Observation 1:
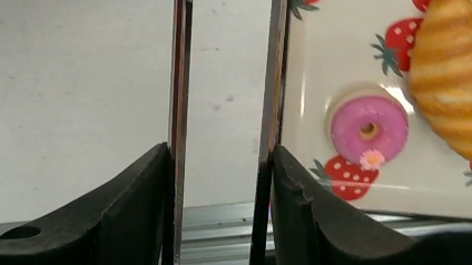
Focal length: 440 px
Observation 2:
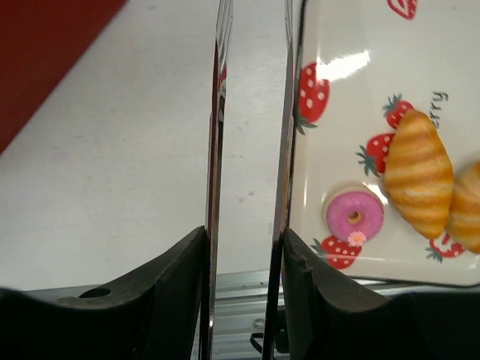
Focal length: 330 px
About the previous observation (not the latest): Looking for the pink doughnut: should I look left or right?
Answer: Right
